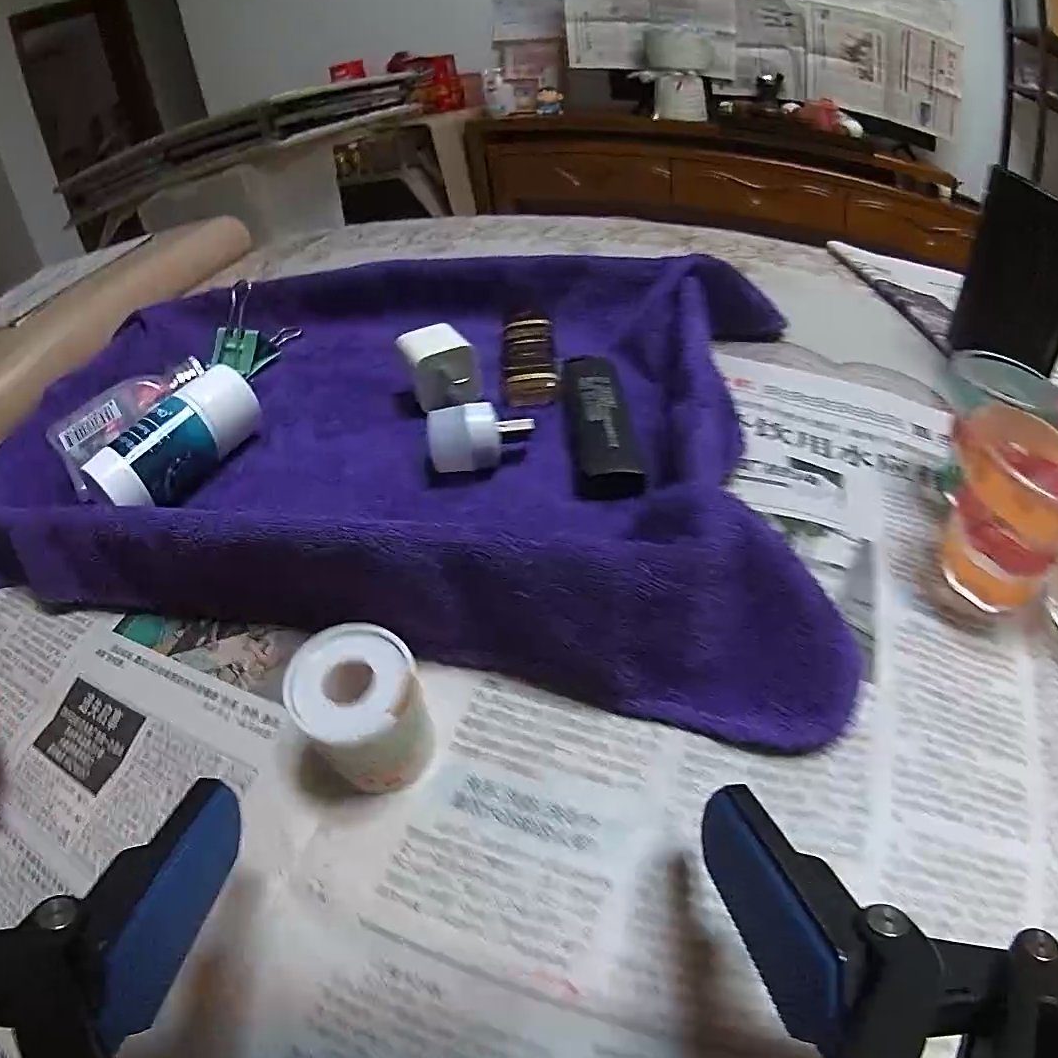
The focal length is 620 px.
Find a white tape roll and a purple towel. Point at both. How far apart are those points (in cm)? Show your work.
White tape roll: at (359, 706), depth ≈ 12.6 cm
Purple towel: at (359, 536), depth ≈ 14.8 cm
Difference in the image plane ≈ 3.9 cm
Depth difference = 14.8 − 12.6 = 2.2 cm
Total distance = √(difference in the image plane² + depth difference²) = √(3.9² + 2.2²) = 4.5 cm
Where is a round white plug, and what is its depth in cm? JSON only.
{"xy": [471, 434], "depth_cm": 19.4}
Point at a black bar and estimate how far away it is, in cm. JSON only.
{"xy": [600, 427], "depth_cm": 20.0}
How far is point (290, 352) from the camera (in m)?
0.301
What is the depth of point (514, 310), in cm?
27.9
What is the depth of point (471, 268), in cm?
27.5
